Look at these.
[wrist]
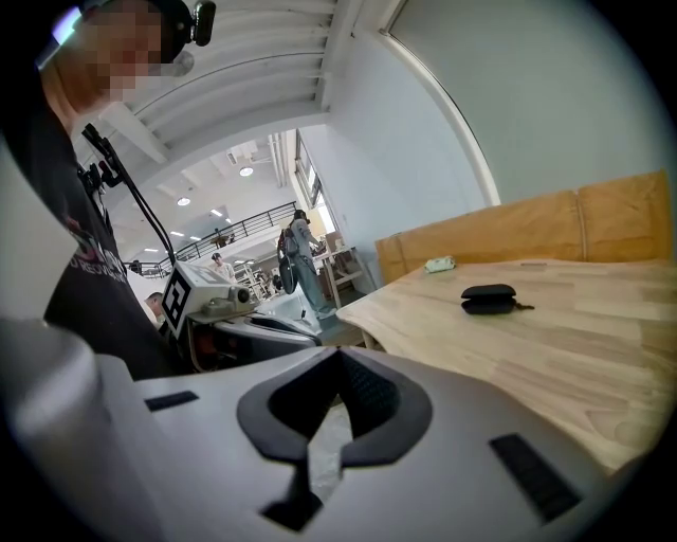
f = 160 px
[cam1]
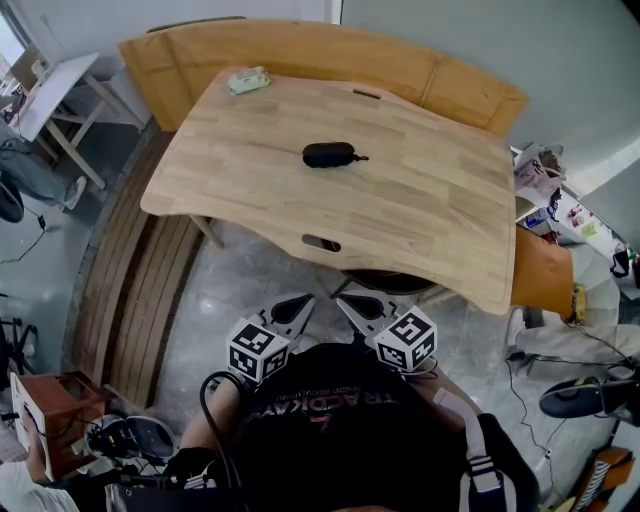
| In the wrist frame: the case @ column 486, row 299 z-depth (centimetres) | 36.4 |
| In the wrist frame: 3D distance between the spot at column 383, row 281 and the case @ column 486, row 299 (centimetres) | 129.3 |
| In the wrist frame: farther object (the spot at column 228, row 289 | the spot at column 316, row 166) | spot at column 316, row 166 |
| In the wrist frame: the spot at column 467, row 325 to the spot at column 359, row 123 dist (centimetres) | 169.1 |
